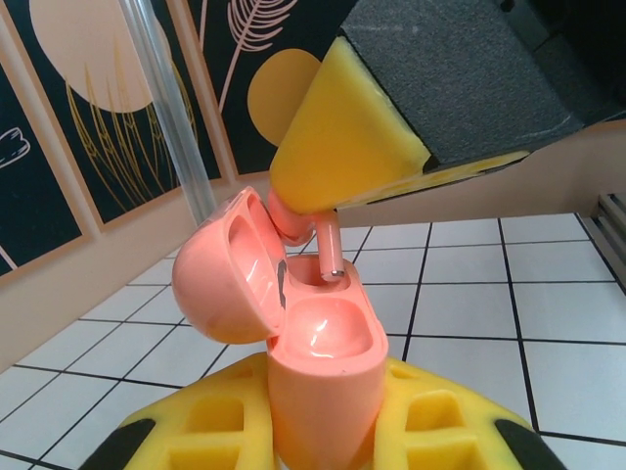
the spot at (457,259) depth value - 0.504 m.
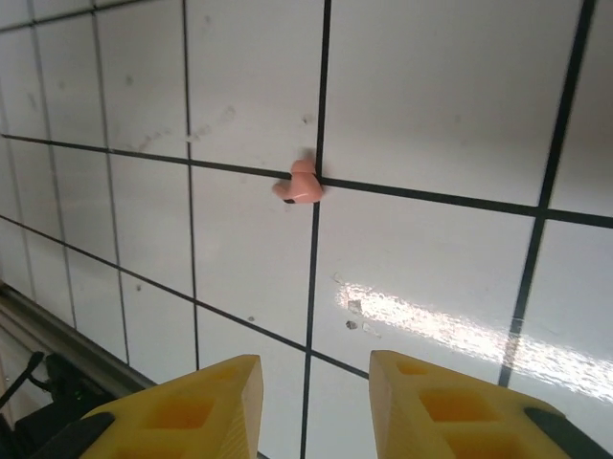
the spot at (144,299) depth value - 0.314 m.
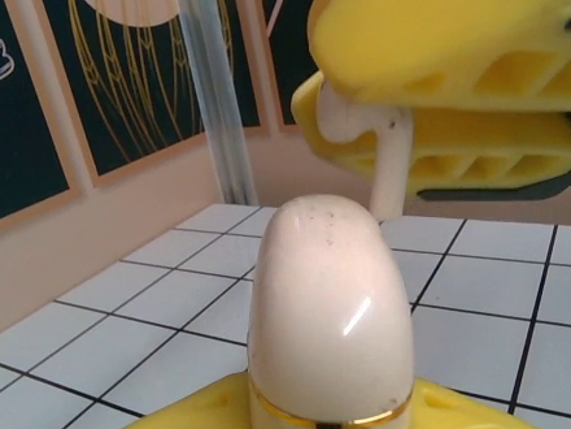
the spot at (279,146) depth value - 0.796 m.
